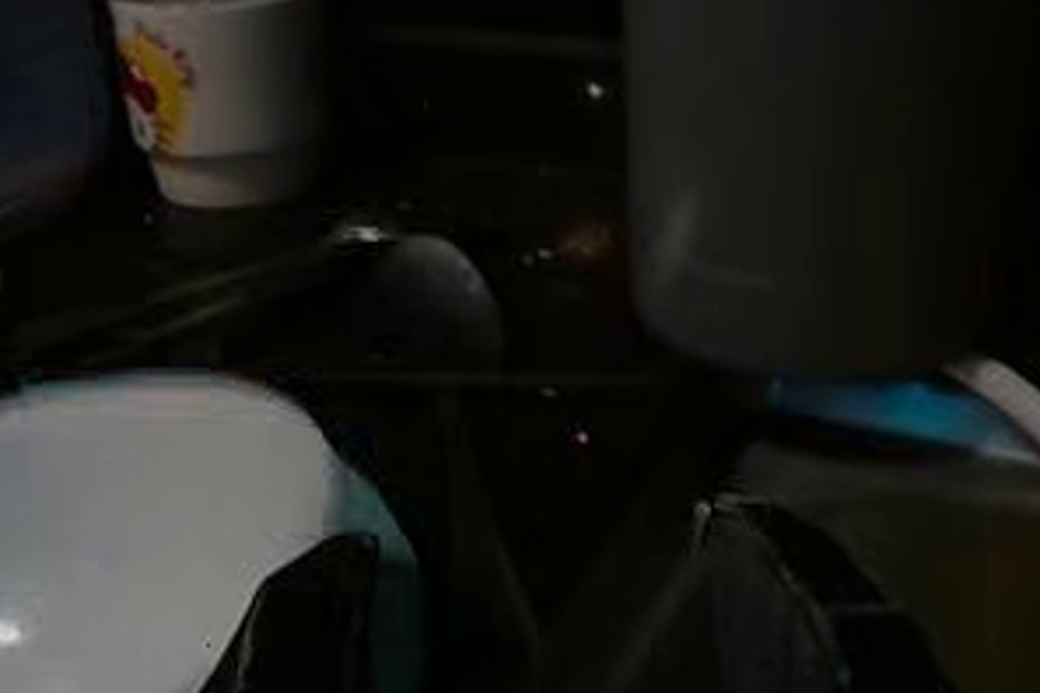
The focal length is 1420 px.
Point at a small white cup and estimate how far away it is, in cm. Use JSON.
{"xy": [218, 36], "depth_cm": 52.7}
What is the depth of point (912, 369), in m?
0.398
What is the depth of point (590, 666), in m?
0.339
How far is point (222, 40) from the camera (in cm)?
52.8
